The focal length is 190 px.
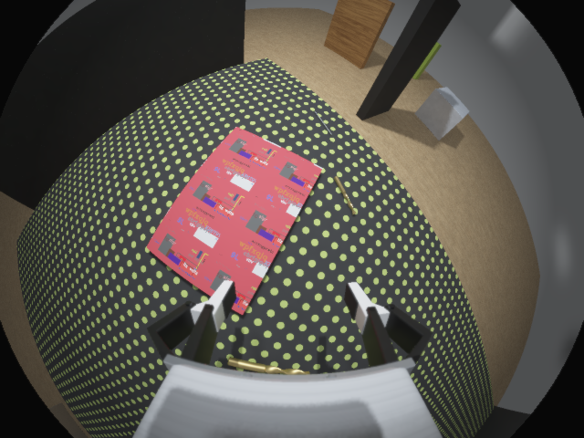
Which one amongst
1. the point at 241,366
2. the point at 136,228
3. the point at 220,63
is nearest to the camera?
the point at 241,366

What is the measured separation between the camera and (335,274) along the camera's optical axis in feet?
0.81

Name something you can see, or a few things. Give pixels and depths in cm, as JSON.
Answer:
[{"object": "book", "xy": [234, 214], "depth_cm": 24.1}]

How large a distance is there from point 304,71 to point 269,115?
5.672 ft

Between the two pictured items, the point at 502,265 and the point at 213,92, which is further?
the point at 502,265

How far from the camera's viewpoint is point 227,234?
9.12 inches

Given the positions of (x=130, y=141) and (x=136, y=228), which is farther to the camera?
(x=130, y=141)

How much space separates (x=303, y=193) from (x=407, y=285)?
22.1 centimetres

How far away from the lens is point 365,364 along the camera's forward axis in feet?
0.69

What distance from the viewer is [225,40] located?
0.38 meters

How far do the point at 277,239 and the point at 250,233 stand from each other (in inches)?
1.39

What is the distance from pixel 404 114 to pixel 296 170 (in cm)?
200.1

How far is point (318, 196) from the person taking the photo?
0.913ft

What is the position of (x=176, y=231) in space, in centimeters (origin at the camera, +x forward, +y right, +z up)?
(22.2, -15.2, -1.6)

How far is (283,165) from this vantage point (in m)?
0.27

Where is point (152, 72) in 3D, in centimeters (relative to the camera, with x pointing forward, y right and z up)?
(32.5, -39.2, 41.2)

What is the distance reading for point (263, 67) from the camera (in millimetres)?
368

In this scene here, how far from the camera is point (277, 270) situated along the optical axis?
23.8cm
